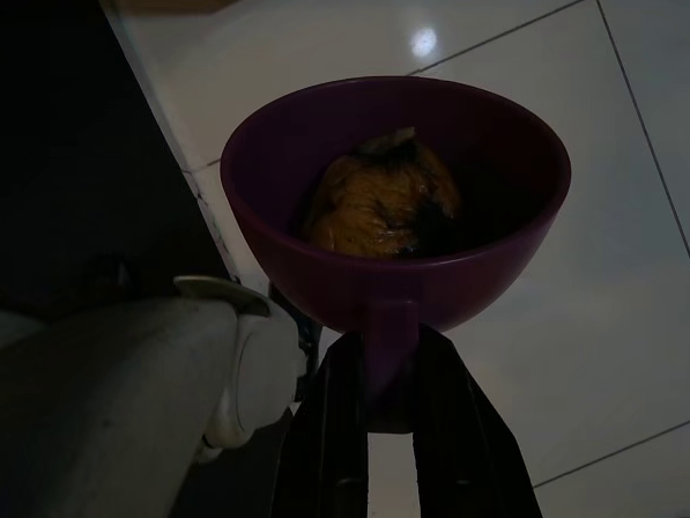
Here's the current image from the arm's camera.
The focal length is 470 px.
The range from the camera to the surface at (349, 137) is 16.8 cm.
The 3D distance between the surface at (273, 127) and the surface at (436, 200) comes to 6.7 cm.
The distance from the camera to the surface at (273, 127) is 15.3 cm.
